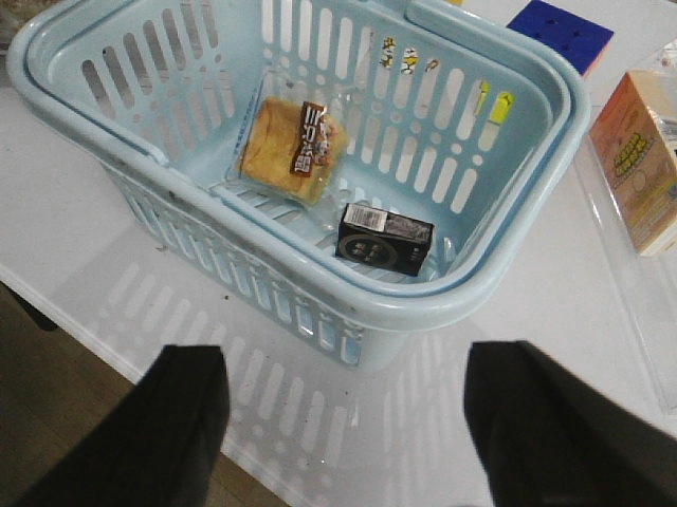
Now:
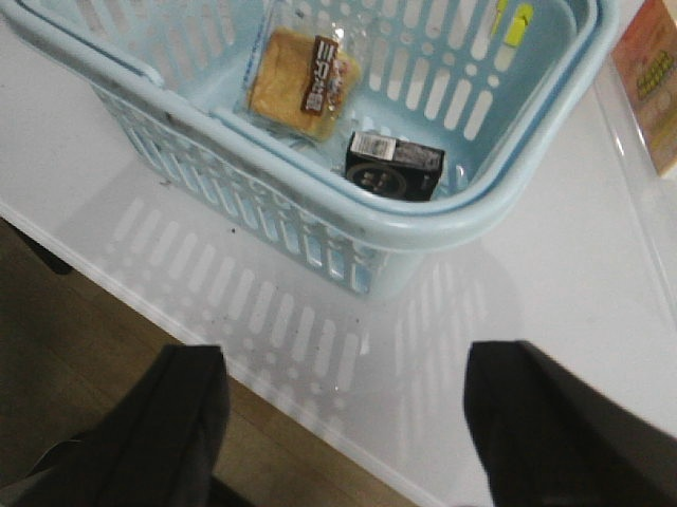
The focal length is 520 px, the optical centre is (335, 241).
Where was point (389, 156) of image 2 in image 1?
[381, 228]
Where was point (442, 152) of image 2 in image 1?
[431, 226]
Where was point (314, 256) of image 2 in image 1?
[305, 325]
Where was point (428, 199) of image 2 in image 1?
[418, 271]
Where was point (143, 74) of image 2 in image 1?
[148, 154]
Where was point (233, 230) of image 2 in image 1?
[226, 297]
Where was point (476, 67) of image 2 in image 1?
[461, 146]
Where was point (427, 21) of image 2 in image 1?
[415, 103]
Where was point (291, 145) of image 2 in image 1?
[284, 215]
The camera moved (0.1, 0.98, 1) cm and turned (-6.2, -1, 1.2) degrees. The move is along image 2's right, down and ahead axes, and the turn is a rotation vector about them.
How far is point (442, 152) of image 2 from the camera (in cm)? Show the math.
Same point in image 1: (431, 226)
Lens distortion: small
With the camera's turn undone = (431, 226) rotated by (6.2, 1, -1.2) degrees = (440, 167)
Shift in y = 167 − 152 = 15 px
Pixels from centre = 167 − 241 = -74 px
Depth = (focal length × move down − pixels from centre × move ahead) ÷ shift = (520 × 0.98 − (-74) × 1) ÷ 15 = (509.6 − (-74)) ÷ 15 = 583.6 ÷ 15 = 38.9 cm
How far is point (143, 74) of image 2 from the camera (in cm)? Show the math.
Same point in image 1: (148, 154)
Lens distortion: small
With the camera's turn undone = (148, 154) rotated by (6.2, 1, -1.2) degrees = (151, 100)
Shift in y = 100 − 74 = 26 px
Pixels from centre = 100 − 241 = -141 px
Depth = (focal length × move down − pixels from centre × move ahead) ÷ shift = (520 × 0.98 − (-141) × 1) ÷ 26 = (509.6 − (-141)) ÷ 26 = 650.6 ÷ 26 = 25.0 cm
